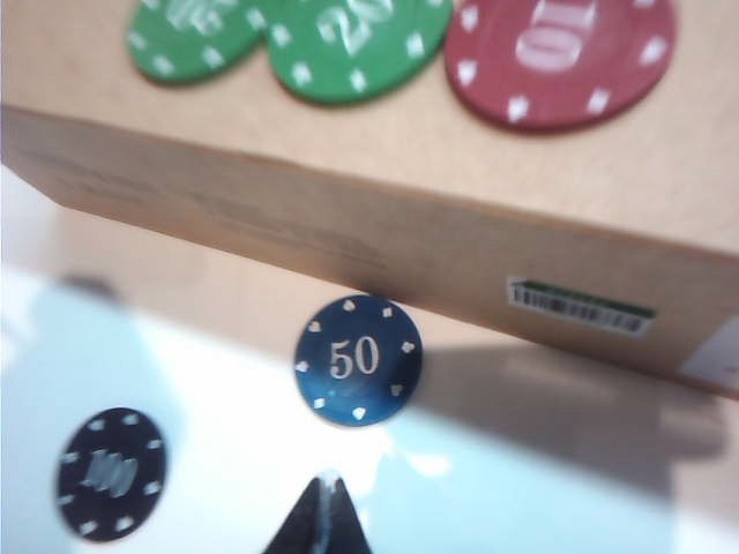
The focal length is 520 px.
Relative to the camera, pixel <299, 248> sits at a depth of 15 centimetres.
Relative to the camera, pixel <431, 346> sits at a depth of 15 centimetres.
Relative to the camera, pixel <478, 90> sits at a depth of 9 centimetres.
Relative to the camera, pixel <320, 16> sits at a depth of 11 centimetres.
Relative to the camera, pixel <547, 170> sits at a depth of 9 centimetres.
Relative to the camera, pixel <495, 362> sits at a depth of 14 centimetres.
